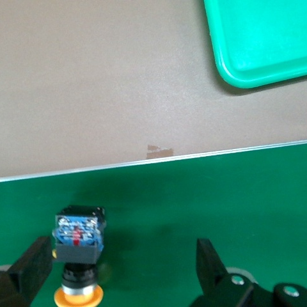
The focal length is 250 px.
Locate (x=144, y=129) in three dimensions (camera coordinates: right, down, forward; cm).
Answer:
(-1.1, -2.6, 27.6)

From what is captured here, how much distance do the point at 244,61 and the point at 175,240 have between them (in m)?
0.197

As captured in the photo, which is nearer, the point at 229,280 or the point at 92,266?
the point at 229,280

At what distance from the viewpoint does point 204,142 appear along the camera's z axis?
0.903 feet

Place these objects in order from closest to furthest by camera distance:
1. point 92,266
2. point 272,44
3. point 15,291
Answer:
point 15,291
point 92,266
point 272,44

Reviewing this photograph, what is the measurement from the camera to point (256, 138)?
274mm

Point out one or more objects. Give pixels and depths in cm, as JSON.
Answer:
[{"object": "yellow-capped button", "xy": [78, 247], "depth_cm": 17.5}]

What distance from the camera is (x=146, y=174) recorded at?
21.0 centimetres

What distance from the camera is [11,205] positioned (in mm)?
214

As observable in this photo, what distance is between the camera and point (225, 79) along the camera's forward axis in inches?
9.73

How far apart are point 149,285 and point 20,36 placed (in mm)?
295

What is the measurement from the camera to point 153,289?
0.215 m

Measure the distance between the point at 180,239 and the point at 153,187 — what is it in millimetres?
51

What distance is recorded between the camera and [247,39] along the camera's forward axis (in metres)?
0.266

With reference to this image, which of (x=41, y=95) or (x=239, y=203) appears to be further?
(x=41, y=95)

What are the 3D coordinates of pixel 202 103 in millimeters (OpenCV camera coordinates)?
(53, -54, 272)

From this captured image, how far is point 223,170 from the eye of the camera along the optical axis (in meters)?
0.209

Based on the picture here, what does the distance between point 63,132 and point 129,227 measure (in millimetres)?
137
